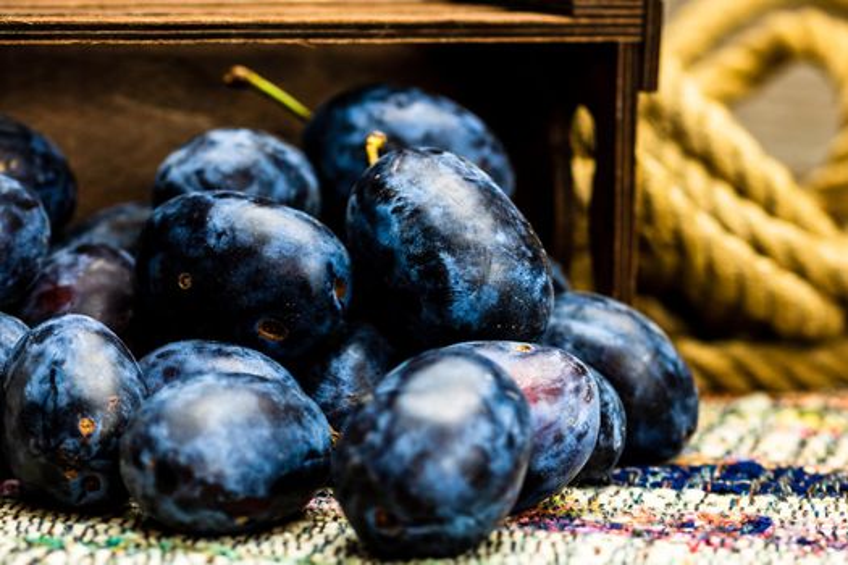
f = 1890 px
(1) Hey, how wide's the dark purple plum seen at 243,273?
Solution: 3.1 cm
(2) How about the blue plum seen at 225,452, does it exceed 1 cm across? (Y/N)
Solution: Y
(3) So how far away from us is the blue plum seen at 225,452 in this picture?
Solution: 35.4 cm
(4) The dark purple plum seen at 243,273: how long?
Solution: 4.6 cm
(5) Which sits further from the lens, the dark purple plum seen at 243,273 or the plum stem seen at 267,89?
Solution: the plum stem
